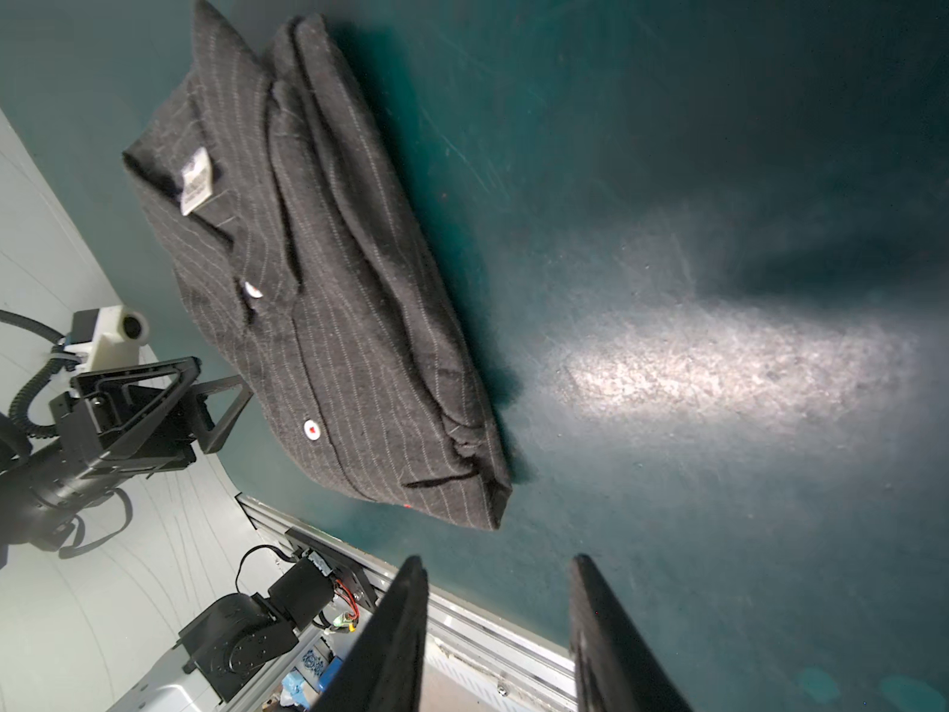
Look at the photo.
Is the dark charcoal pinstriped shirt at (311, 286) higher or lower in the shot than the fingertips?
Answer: Higher.
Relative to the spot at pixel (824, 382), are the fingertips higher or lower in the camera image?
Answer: Lower.
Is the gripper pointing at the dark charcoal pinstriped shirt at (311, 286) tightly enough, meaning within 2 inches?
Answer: No.
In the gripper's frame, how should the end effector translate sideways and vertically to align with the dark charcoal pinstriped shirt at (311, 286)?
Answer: Left: 3.4 inches; up: 0.8 inches.
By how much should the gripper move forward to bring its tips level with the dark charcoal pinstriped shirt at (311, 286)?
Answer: 5.5 inches.
